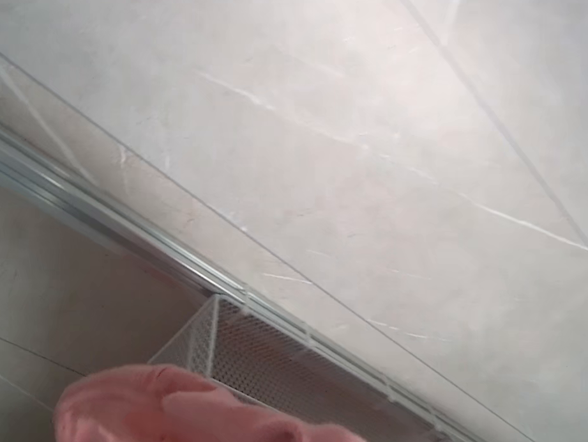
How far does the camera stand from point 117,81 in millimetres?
366

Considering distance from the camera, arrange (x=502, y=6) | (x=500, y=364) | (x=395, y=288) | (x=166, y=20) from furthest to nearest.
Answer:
(x=500, y=364) → (x=395, y=288) → (x=502, y=6) → (x=166, y=20)

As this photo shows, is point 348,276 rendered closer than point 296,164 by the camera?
No

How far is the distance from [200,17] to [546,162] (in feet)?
1.234

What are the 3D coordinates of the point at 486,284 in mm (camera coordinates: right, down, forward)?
(243, 74, 525)

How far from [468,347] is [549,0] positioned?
402 millimetres

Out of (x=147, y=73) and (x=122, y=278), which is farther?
(x=122, y=278)

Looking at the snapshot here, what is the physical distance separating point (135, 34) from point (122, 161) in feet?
0.340

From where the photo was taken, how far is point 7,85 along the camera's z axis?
35.7cm

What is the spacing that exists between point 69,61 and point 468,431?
0.710m

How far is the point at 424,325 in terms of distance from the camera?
21.52 inches

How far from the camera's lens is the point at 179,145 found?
15.61 inches

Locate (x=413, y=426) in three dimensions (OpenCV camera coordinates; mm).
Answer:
(171, 272, 597)

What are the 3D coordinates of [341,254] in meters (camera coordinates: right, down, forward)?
(0.055, 0.035, 0.476)

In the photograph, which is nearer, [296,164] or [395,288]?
[296,164]

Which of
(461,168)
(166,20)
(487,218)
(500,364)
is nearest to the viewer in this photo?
(166,20)

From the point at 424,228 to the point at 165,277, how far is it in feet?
0.930

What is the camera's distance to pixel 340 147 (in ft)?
1.363

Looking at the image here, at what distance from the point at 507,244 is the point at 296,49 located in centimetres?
32.7

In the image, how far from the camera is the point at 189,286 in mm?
450

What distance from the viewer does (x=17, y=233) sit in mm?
416

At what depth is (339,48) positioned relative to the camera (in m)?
0.374

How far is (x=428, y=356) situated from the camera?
0.577 m
